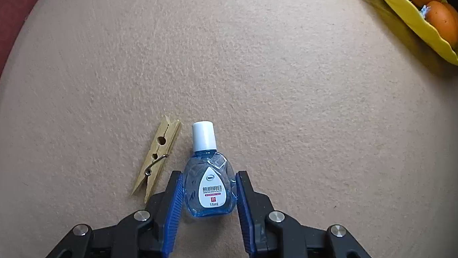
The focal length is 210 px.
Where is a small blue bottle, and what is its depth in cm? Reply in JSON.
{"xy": [210, 191], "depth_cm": 11.1}
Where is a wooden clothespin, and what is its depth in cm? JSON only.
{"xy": [167, 130], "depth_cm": 13.1}
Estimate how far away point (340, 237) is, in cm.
5.9
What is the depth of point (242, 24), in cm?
15.6
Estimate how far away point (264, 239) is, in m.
0.069
